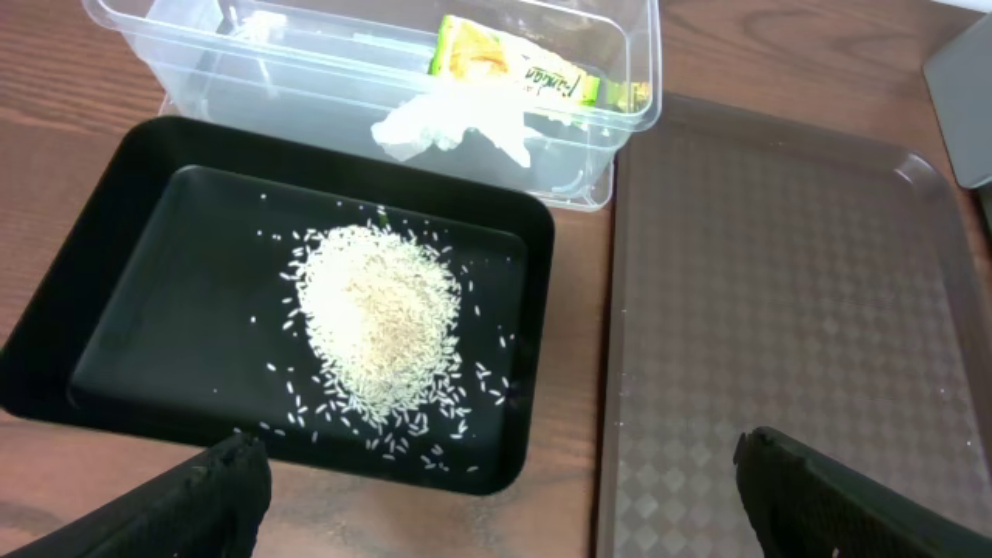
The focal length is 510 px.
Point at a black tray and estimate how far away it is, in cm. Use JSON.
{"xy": [146, 341], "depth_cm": 29.7}
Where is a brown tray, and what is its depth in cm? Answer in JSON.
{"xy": [797, 318], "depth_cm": 37.4}
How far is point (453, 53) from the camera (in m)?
0.37
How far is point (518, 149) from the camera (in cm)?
32.6
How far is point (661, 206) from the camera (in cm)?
39.2
